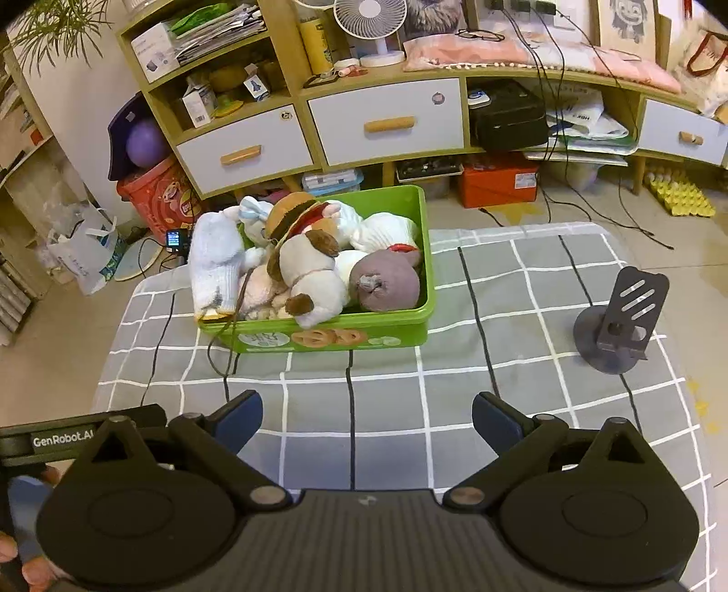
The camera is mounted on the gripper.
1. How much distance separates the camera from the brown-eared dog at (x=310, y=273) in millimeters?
The depth is 285 mm.
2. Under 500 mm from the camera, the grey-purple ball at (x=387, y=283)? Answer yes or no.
yes
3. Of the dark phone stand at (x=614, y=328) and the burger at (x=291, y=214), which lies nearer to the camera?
The dark phone stand is nearer the lens.
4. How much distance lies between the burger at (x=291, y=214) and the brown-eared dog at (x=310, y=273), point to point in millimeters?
Just about 82 mm.
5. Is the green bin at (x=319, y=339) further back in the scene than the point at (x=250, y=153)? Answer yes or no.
no
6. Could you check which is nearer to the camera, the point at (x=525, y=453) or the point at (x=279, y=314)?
The point at (x=525, y=453) is closer to the camera.
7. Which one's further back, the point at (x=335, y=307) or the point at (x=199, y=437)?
The point at (x=335, y=307) is the farther one.
